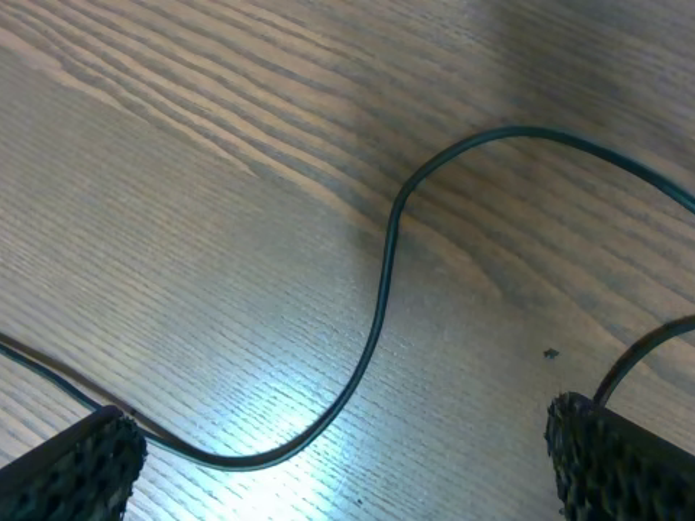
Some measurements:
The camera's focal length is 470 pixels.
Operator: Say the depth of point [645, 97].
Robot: 22.3 centimetres
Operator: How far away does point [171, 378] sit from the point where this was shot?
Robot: 23.4 centimetres
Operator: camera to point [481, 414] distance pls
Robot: 22.1 centimetres
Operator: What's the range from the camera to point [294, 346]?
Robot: 22.9 centimetres
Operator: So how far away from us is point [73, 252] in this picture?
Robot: 24.1 centimetres
